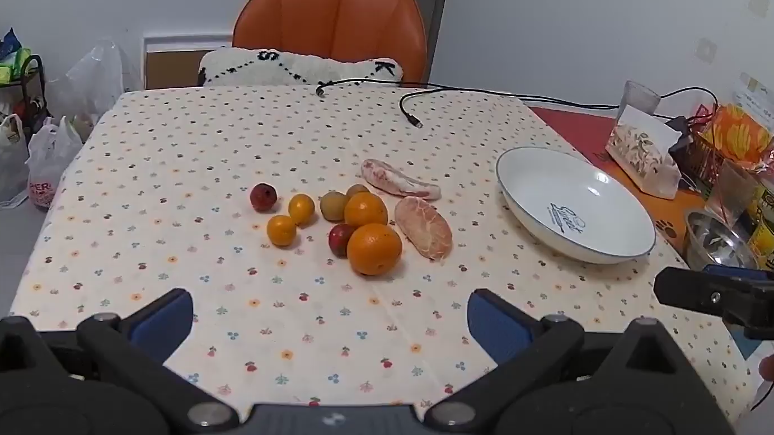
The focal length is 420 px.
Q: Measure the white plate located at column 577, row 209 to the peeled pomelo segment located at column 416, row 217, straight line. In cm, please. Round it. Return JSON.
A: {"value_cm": 22}
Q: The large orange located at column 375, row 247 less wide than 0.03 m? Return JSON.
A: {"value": false}
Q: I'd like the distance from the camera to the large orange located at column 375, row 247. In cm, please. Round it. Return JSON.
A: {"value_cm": 31}
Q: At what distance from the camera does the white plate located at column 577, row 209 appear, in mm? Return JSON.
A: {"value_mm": 436}
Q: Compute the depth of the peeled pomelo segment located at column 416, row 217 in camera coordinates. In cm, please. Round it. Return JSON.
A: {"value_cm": 37}
